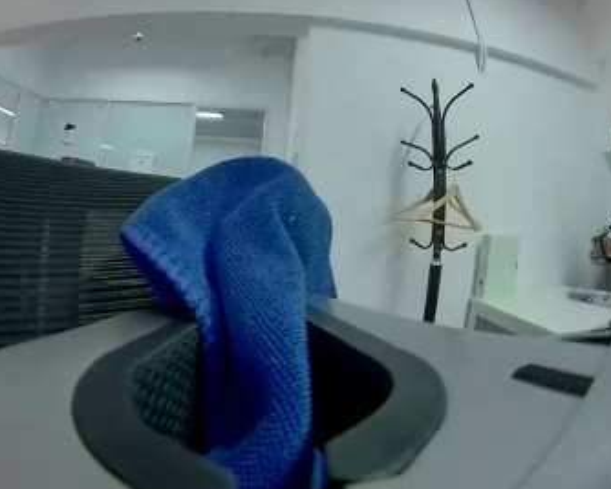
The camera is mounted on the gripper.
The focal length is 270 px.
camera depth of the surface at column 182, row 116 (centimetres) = 291
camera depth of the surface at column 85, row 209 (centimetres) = 12
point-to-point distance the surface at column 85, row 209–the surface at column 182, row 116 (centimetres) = 348
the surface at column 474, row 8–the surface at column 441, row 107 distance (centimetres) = 79
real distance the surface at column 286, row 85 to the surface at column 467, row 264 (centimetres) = 278
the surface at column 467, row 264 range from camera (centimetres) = 142
